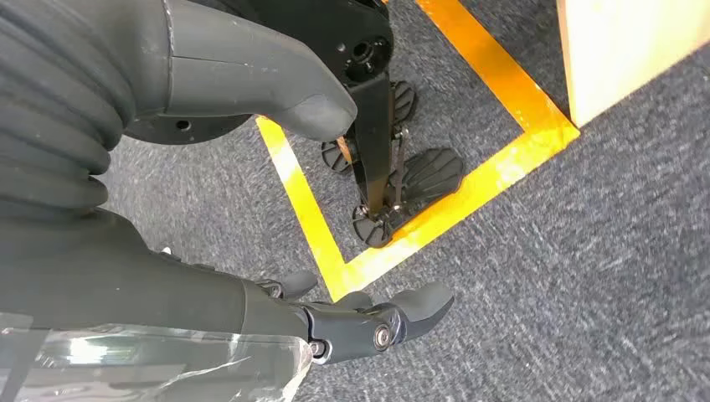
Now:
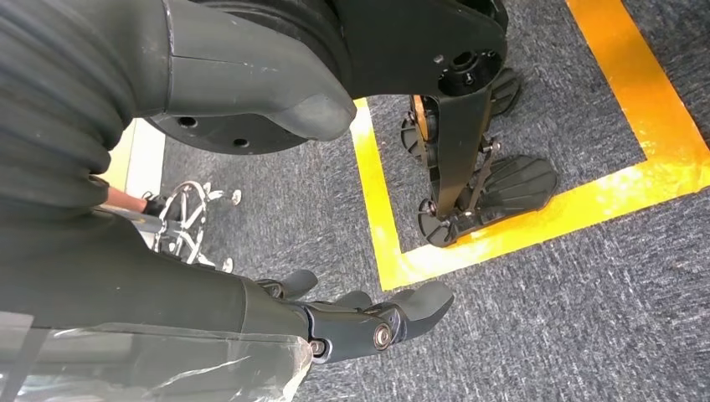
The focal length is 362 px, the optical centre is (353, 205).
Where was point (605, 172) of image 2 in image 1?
[498, 149]
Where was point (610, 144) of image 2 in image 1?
[496, 126]
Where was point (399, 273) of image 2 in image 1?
[348, 283]
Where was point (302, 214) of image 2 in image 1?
[240, 254]
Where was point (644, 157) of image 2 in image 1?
[522, 131]
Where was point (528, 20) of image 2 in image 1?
[409, 41]
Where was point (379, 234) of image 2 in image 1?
[320, 253]
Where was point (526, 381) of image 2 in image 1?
[481, 344]
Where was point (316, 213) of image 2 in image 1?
[255, 249]
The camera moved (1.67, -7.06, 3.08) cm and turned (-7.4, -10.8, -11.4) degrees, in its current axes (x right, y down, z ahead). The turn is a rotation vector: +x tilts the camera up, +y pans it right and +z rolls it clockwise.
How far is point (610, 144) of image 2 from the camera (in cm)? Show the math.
In image 1: (496, 126)
Lens distortion: small
With the camera's turn undone = (496, 126) rotated by (7.4, 10.8, 11.4) degrees = (609, 106)
Shift in y = 106 - 144 = -38 px
Pixels from centre = 106 - 205 = -99 px
Depth = (focal length × move down - pixels from centre × move ahead) / shift = (362 × (-7.06) - (-99) × 3.08) / (-38) = (-2555.72 - (-304.92)) / (-38) = -2250.8 / (-38) = 59.2 cm
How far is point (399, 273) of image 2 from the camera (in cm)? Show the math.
In image 1: (348, 283)
Lens distortion: small
With the camera's turn undone = (348, 283) rotated by (7.4, 10.8, 11.4) degrees = (405, 240)
Shift in y = 240 - 273 = -33 px
Pixels from centre = 240 - 205 = 35 px
Depth = (focal length × move down - pixels from centre × move ahead) / shift = (362 × (-7.06) - 35 × 3.08) / (-33) = (-2555.72 - 107.8) / (-33) = -2663.52 / (-33) = 80.7 cm
